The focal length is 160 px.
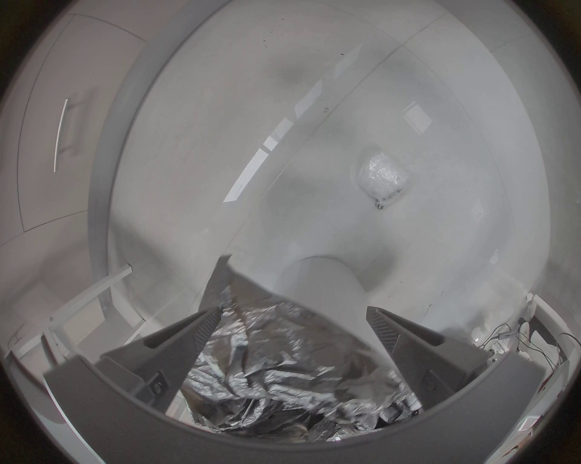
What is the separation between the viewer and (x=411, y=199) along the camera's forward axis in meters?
0.26

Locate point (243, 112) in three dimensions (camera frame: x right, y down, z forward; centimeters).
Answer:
(-8.7, -22.3, 23.9)

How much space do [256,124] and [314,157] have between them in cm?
12.2

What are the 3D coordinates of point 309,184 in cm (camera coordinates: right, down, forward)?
(3.4, -8.6, 27.0)

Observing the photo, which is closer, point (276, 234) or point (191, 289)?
point (276, 234)

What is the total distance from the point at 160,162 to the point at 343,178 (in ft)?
1.33

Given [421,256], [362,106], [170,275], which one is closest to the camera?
[362,106]

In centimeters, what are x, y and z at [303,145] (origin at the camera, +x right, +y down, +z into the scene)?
(2.2, -15.1, 25.1)

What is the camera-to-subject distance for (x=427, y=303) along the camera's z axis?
32.2 cm

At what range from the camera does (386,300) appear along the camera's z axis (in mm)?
329

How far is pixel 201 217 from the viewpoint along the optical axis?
314mm

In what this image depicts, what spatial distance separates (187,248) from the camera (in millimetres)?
344

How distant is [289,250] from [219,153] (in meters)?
0.24

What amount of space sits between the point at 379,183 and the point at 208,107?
13.81 inches

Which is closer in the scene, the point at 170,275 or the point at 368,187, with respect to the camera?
the point at 368,187

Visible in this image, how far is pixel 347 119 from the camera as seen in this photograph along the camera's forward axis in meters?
0.23

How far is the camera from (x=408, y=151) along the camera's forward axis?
0.754ft

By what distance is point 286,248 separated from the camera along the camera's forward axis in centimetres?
31.2

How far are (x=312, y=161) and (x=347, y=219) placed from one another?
0.404 ft

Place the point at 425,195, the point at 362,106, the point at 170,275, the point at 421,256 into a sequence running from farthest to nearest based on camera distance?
the point at 170,275 → the point at 421,256 → the point at 425,195 → the point at 362,106

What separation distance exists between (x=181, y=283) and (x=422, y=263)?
2.090ft

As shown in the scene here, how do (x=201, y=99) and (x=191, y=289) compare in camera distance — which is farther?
(x=191, y=289)

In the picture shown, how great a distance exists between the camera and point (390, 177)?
0.20m
